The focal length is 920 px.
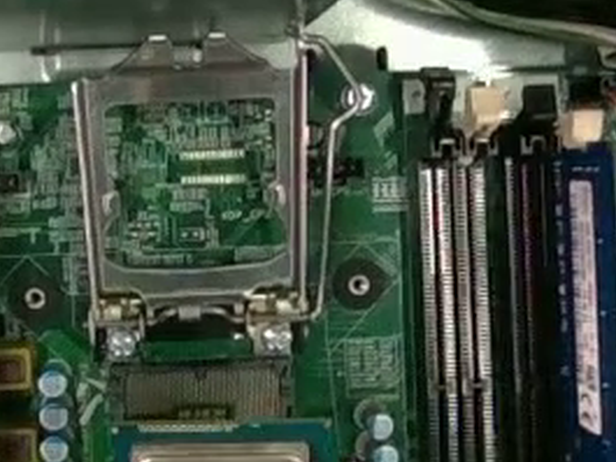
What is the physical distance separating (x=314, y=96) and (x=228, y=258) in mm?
43

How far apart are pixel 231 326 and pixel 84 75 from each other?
0.222ft

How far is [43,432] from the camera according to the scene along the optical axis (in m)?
0.208

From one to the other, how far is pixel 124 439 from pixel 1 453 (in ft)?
0.207

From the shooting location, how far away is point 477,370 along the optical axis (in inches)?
8.82

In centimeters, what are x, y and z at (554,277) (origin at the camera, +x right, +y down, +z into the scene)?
(5.5, 1.0, 21.9)

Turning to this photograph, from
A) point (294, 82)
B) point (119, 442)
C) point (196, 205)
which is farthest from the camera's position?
point (196, 205)

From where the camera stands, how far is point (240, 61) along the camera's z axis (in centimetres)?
18.9

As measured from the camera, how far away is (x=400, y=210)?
0.221 m

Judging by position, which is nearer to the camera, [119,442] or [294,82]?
[119,442]

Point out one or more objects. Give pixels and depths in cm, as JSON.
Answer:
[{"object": "open socket", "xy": [194, 393], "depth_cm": 21.4}]

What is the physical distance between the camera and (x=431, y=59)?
22.9cm

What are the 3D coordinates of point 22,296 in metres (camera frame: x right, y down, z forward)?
(-0.066, 0.015, 0.208)

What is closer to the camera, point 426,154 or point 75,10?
point 75,10

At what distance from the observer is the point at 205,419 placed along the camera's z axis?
0.215 meters

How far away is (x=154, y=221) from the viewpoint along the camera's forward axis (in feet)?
0.693

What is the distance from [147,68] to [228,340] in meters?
0.068

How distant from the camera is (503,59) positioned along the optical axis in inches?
9.05
